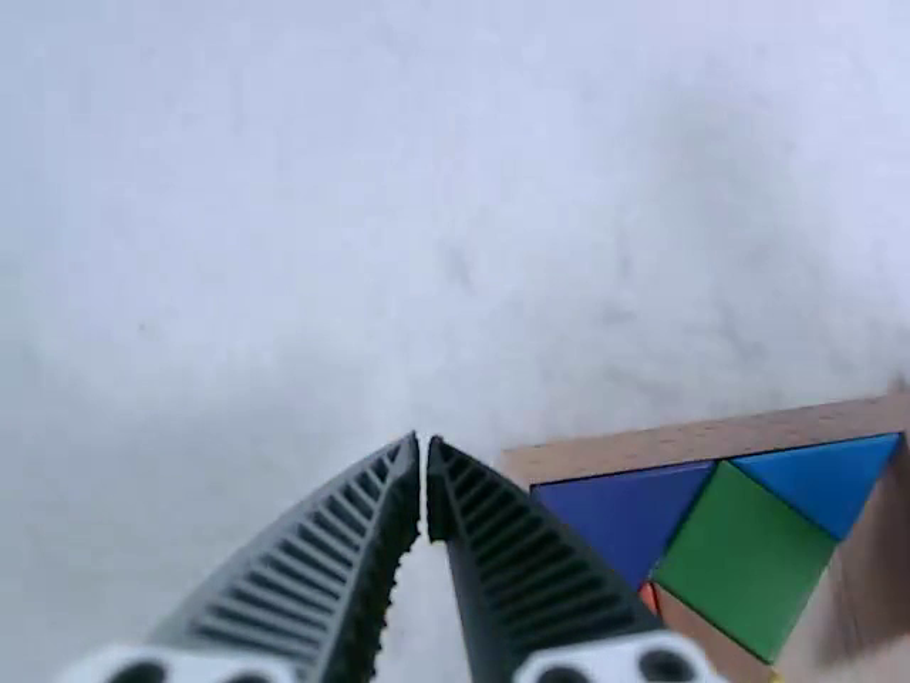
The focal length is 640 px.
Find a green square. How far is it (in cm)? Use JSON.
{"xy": [747, 561], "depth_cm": 15.7}
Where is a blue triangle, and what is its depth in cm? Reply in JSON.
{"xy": [826, 480], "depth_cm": 16.5}
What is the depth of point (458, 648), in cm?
15.3
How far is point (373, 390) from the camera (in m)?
0.17
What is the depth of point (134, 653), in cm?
7.4
